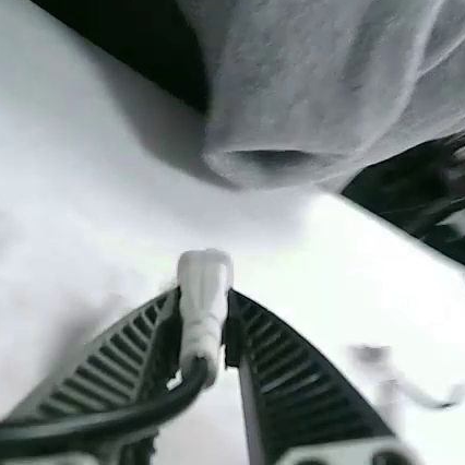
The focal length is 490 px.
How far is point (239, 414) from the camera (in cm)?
27.0
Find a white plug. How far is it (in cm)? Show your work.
Position in the image: (205, 271)
Edges: (181, 318), (225, 318)
Size in pixels = 225 − 181 = 44 px
Physical size ≈ 1.1 cm
Depth = focal length × physical size ÷ size in pixels = 490 × 1.1 ÷ 44 = 12.2 cm
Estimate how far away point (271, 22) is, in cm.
34.0
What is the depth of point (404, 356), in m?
0.441
